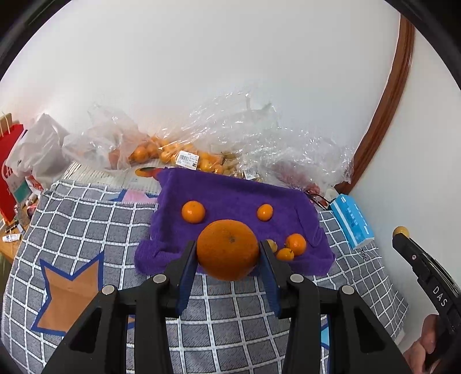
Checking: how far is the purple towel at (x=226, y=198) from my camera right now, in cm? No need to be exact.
38
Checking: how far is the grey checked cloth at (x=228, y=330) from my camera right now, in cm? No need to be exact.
19
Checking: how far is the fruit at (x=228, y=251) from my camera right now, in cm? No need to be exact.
10
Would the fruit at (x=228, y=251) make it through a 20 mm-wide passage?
no
